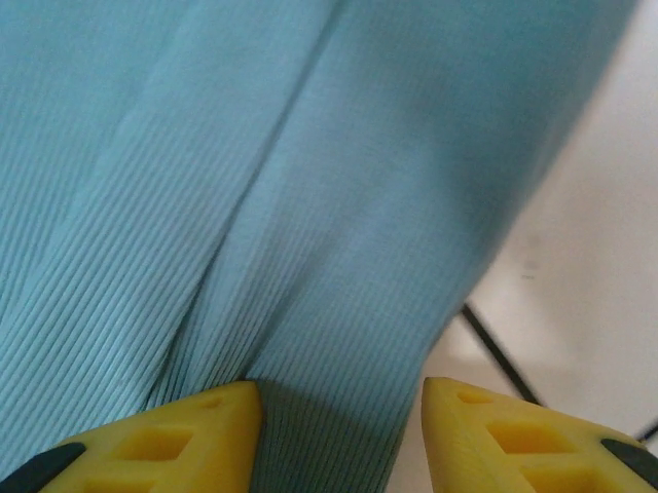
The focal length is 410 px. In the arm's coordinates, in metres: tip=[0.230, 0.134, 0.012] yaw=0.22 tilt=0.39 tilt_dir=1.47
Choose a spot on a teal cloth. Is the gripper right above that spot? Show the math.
Teal cloth: at (259, 190)
Spot straight below the gripper: (337, 400)
Offset right in the picture ≈ -0.016 m
Offset up in the picture ≈ 0.048 m
Picture right, in the arm's axes = (cos(yaw), sin(yaw)) = (cos(0.22), sin(0.22)) = (0.976, 0.218)
Picture up, in the arm's axes = (-sin(yaw), cos(yaw)) = (-0.218, 0.976)
Move = offset right × picture right + offset up × picture up = -0.016 × (0.976, 0.218) + 0.048 × (-0.218, 0.976) = (-0.026, 0.043) m
New position = tip + move = (0.230, 0.134) + (-0.026, 0.043) = (0.204, 0.177) m
Length of the move = √((-0.026)² + 0.043²) = 0.050 m
Lined up (within 0.02 m)? 0.050 ≥ 0.02, so no
